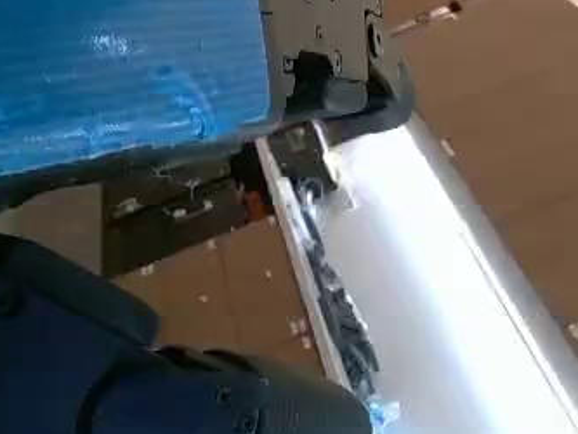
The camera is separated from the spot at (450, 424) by 87.6in.
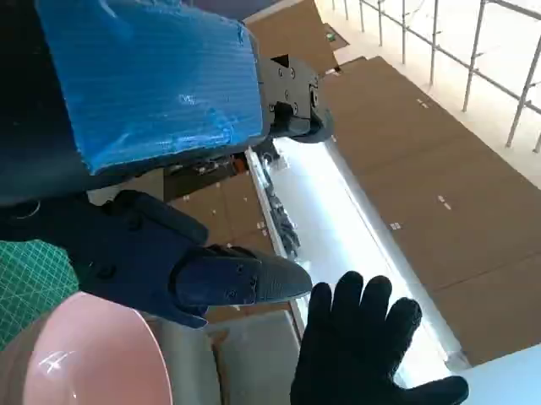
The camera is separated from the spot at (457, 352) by 63.1in.
